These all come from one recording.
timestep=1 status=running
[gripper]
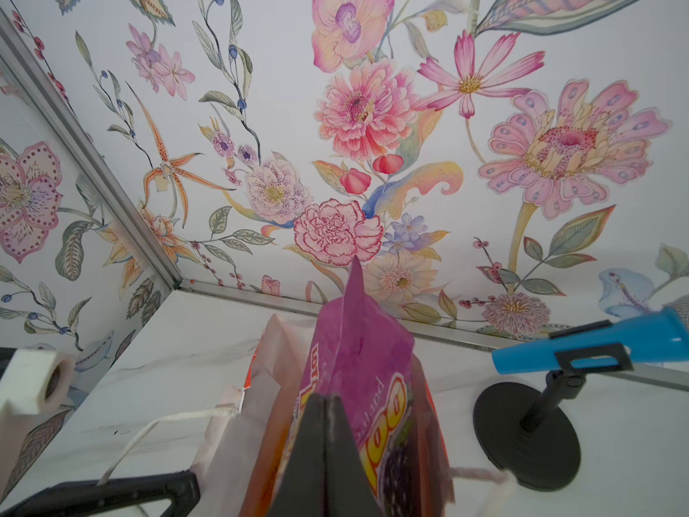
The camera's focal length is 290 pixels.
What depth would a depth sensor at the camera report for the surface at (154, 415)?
46.5cm
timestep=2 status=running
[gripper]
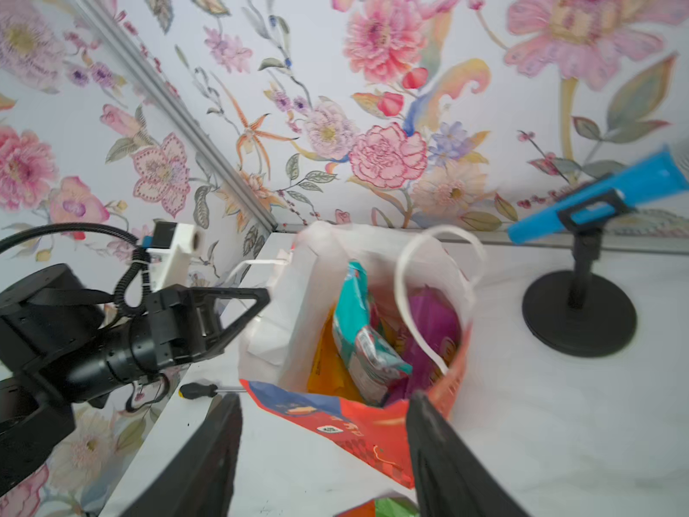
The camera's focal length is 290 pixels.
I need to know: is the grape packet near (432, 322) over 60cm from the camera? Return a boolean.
False
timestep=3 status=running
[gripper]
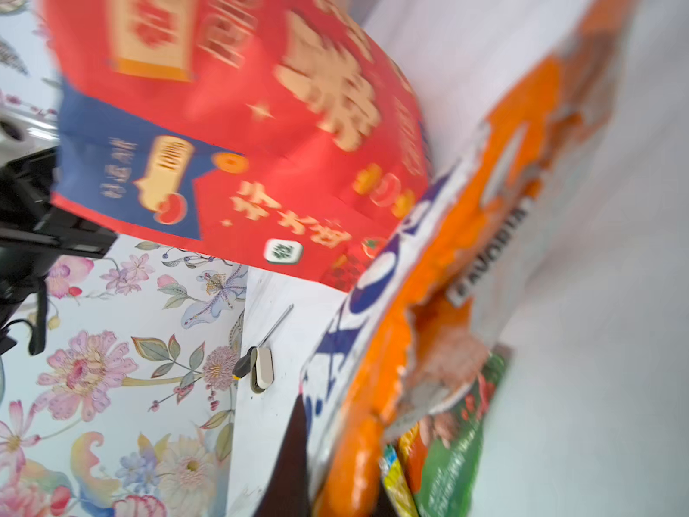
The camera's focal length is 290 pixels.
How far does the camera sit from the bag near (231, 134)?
15.2cm
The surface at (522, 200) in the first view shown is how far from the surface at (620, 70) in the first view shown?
13.8cm
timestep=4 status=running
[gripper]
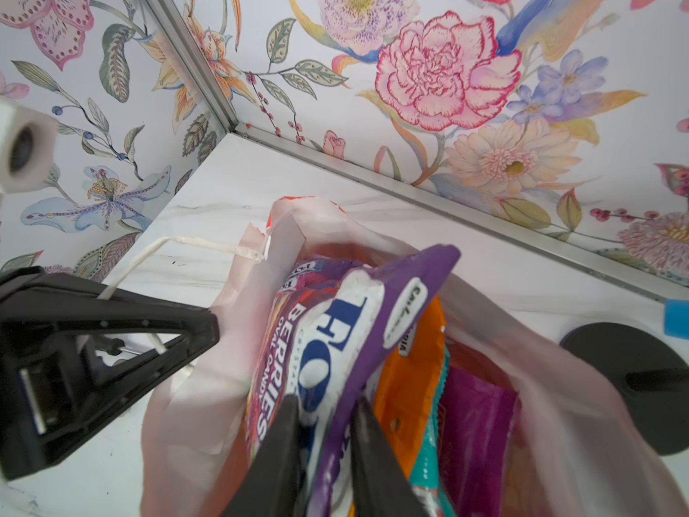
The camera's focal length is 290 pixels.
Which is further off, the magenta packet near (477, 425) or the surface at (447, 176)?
The surface at (447, 176)
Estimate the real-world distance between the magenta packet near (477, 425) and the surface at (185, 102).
65.1cm
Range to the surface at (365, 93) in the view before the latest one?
18.3cm
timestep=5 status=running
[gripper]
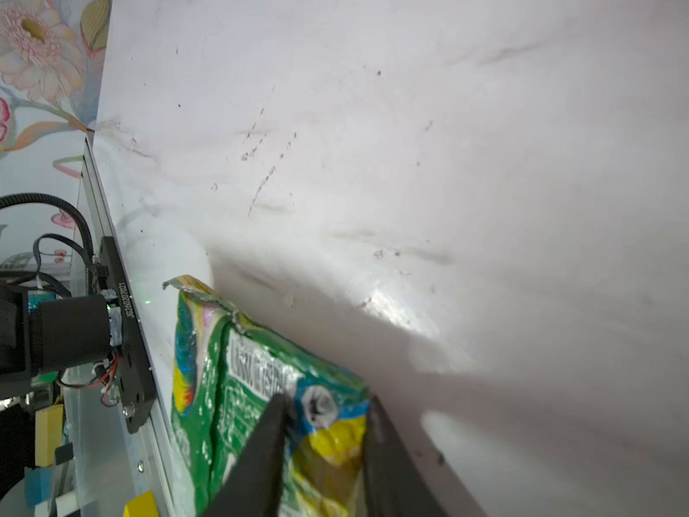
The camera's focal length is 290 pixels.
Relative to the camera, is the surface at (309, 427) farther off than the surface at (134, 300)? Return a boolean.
False
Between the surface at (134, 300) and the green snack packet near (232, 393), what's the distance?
24.4cm
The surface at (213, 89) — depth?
16.4cm
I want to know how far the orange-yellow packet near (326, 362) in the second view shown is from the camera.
38.2cm
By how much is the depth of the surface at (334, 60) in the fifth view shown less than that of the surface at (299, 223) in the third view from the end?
12.2cm
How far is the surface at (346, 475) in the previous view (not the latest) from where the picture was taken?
8.1cm
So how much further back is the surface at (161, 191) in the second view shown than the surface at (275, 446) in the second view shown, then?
15.6cm
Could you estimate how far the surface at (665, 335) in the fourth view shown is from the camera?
34.2cm
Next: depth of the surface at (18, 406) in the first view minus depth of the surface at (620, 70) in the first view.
-12.3cm
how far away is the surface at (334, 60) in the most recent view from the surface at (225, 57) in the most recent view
8.7cm
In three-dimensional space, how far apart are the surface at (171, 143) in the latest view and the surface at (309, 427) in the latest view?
21.5cm
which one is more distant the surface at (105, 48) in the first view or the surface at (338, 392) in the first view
The surface at (105, 48) in the first view
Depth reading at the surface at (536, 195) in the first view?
36.6cm
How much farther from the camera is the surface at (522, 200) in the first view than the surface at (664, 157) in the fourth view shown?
8.3cm
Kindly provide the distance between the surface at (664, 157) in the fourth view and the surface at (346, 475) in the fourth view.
39.0cm
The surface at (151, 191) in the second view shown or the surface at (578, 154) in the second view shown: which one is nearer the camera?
The surface at (578, 154) in the second view shown
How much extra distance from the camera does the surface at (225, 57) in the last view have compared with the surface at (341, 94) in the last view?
4.9cm
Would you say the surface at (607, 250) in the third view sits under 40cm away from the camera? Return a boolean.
True
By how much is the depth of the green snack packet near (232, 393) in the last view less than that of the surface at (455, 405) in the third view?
10.1cm
